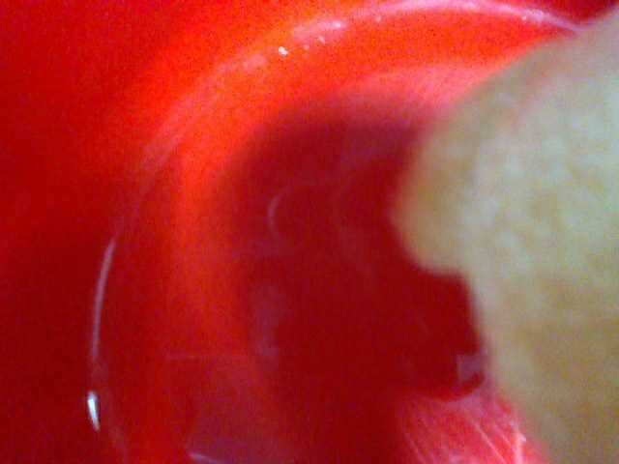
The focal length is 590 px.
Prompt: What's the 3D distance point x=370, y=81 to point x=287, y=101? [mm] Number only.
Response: 16

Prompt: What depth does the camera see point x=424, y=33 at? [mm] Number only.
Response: 110

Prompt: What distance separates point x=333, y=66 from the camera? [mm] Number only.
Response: 110

